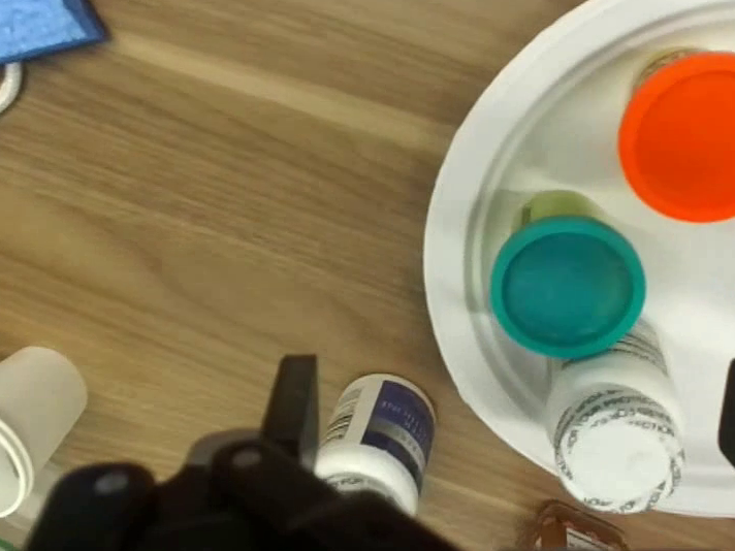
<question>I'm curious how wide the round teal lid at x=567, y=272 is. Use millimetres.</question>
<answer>about 49 millimetres</answer>
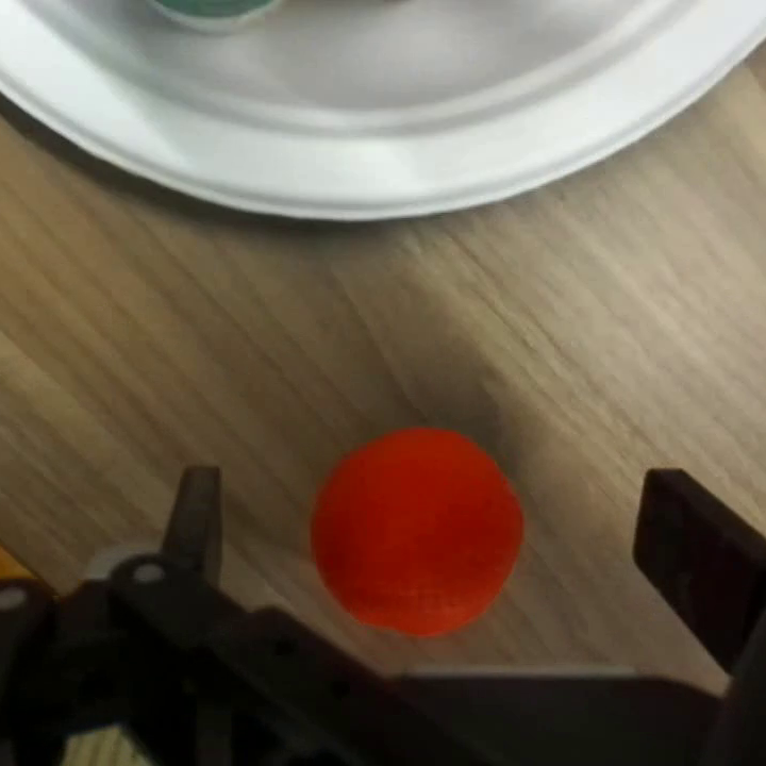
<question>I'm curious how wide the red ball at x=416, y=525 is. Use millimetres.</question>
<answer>about 43 millimetres</answer>
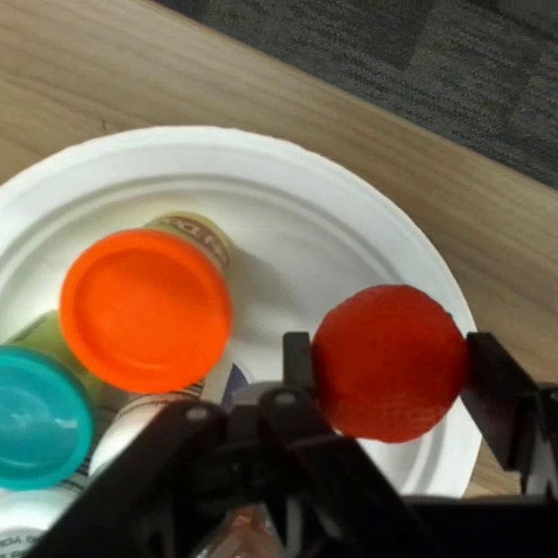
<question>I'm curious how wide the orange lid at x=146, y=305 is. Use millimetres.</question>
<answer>about 50 millimetres</answer>
